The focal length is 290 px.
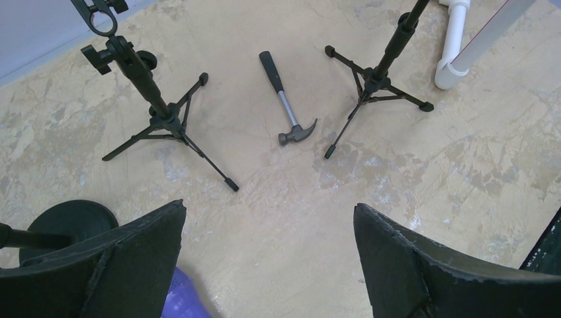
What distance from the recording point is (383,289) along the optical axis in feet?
0.343

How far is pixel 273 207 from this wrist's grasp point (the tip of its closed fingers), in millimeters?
245

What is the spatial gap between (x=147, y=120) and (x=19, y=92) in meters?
0.200

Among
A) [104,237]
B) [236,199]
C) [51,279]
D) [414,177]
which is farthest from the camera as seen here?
[414,177]

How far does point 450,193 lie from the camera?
1.361 ft

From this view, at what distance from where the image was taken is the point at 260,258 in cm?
36.7

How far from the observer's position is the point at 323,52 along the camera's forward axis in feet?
1.590

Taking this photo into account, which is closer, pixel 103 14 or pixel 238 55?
pixel 103 14

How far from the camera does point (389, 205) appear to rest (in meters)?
0.402

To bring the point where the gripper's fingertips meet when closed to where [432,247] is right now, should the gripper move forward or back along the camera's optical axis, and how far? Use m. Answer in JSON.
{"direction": "back", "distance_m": 0.060}

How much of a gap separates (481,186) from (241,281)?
37.4cm

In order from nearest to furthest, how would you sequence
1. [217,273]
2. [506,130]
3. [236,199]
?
[217,273] → [236,199] → [506,130]

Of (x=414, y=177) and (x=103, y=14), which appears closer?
(x=103, y=14)

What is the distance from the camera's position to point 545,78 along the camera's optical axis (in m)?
0.499

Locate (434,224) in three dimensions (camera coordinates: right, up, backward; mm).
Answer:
(211, -88, -397)

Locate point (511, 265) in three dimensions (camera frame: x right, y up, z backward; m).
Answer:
(0.311, -0.142, -0.385)

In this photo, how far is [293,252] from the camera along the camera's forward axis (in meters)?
0.372

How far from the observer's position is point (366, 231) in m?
0.125

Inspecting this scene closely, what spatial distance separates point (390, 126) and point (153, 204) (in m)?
0.366

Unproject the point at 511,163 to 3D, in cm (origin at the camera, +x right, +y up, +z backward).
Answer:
(35.3, -0.3, -43.8)

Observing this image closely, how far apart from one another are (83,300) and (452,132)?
19.72 inches

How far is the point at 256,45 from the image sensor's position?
1.578 ft

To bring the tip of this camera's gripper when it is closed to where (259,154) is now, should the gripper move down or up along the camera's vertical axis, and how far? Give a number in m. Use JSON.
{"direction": "up", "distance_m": 0.034}

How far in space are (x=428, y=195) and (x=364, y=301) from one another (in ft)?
0.575

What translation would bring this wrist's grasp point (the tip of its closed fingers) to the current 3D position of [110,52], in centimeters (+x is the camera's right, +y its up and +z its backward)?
(-13.6, 11.3, -8.3)

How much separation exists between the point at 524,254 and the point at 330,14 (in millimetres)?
485

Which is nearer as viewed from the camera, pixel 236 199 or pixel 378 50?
pixel 236 199
